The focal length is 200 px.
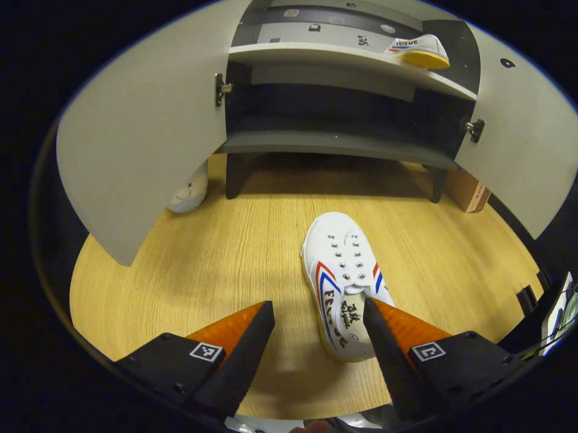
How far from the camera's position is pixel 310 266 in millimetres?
214

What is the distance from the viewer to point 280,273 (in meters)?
0.255

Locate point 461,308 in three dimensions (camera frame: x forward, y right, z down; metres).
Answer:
(0.173, 0.259, 0.165)

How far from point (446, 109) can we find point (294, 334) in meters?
0.577

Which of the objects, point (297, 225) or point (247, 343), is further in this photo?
point (297, 225)

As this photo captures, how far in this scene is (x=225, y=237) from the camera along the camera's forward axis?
30.5cm

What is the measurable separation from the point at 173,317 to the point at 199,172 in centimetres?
26.5

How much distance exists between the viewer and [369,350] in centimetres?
12.1

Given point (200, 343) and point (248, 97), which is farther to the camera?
point (248, 97)

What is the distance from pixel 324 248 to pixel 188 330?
218mm

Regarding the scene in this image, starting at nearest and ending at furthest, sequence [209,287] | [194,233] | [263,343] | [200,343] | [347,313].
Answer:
[200,343] → [263,343] → [347,313] → [209,287] → [194,233]

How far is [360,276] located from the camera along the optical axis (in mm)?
191

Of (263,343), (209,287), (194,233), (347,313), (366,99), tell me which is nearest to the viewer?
(263,343)

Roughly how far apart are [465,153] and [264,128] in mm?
414

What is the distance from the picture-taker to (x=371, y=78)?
1.192 ft

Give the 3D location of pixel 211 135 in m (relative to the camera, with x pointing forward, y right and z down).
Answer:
(0.232, -0.113, -0.127)

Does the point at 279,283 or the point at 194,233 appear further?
the point at 194,233

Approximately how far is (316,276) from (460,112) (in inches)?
18.36

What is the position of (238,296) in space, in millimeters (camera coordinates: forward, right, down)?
(228, -70, 117)

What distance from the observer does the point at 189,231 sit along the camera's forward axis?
312 mm

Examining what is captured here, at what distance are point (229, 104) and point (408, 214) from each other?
1.376ft

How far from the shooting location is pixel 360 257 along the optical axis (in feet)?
0.689

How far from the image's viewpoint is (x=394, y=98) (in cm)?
40.3
